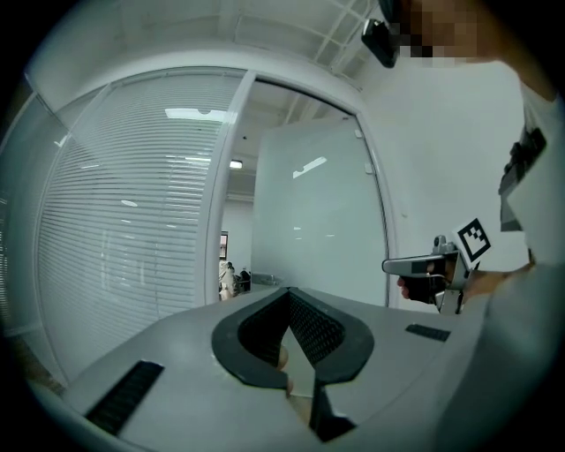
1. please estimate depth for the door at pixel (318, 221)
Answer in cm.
around 80.8 centimetres
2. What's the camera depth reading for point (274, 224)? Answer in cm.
around 89.9 centimetres
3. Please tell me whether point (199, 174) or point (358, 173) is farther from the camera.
point (358, 173)
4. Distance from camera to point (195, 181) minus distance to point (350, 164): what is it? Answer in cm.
around -40.6 centimetres
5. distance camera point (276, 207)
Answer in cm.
around 91.2 centimetres
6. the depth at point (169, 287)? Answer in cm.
around 31.7 centimetres
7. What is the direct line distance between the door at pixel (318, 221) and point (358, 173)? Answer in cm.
around 41.3 centimetres
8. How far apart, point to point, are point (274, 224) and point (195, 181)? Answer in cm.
around 58.0 centimetres
